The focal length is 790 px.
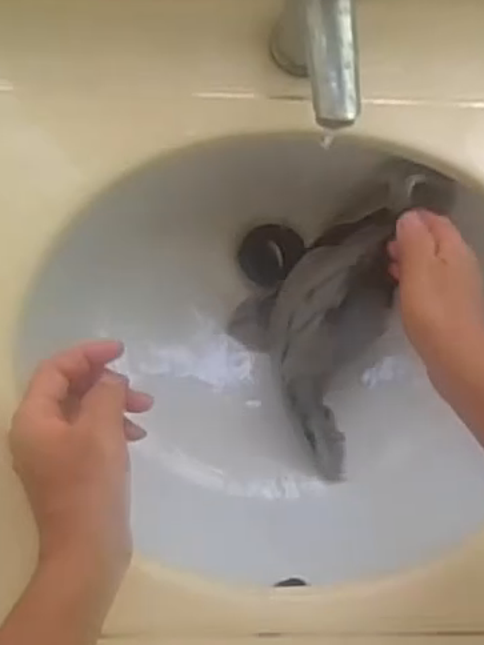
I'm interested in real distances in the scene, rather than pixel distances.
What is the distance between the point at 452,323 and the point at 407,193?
0.463ft

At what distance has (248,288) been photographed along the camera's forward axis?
0.738m

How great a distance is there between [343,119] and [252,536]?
13.95 inches

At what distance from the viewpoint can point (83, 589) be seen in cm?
42.5

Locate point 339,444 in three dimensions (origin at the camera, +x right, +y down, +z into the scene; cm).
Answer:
(8.4, 10.5, 68.0)

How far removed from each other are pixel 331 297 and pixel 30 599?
13.10 inches

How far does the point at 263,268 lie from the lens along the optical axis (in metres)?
0.738

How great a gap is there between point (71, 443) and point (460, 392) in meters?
0.240

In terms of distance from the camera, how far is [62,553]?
42.5cm

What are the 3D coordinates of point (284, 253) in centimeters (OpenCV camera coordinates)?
(4.0, -6.4, 73.5)

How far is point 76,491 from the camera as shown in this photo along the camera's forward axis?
434 millimetres

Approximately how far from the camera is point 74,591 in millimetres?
421

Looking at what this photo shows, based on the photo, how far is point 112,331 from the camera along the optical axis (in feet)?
2.246

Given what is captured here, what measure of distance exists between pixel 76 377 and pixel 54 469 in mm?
63

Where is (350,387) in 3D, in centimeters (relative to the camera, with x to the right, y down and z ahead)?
(9.5, 5.7, 69.3)

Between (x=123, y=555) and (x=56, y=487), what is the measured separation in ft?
0.178

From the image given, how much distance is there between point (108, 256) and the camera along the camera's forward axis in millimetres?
679

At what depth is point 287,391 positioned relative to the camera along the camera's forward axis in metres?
0.652
